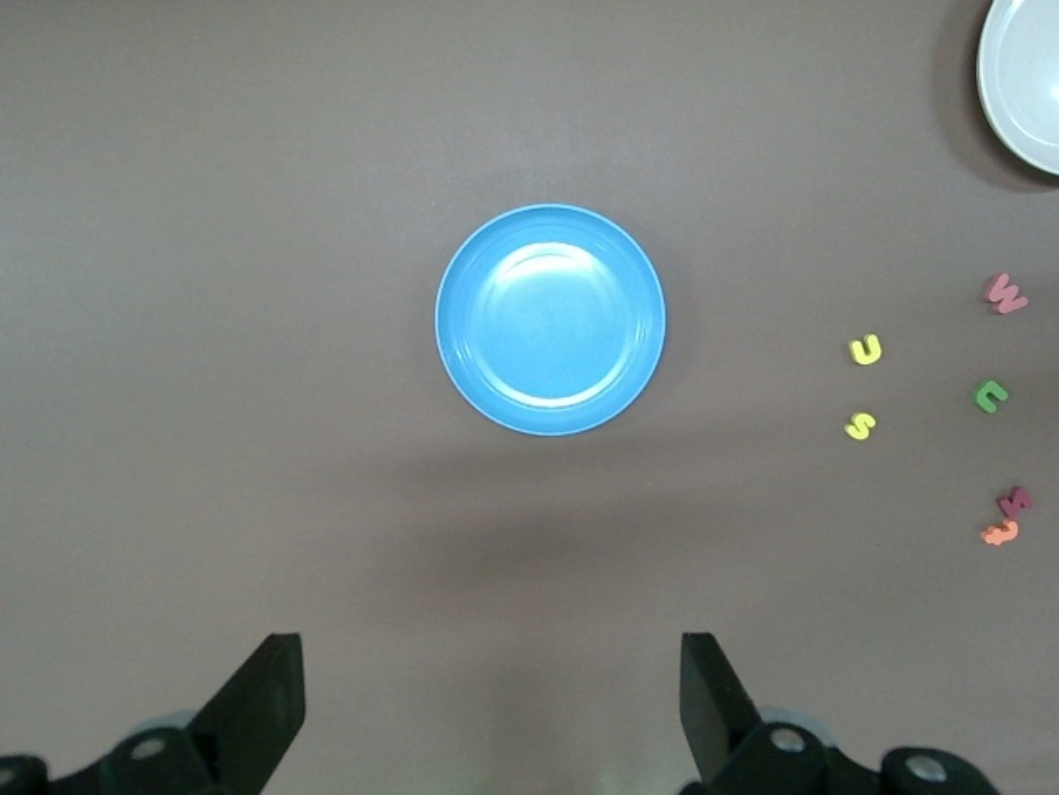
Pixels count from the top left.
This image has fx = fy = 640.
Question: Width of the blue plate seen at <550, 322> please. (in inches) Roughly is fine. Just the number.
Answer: 8

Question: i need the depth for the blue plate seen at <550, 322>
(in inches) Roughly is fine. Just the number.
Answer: 22

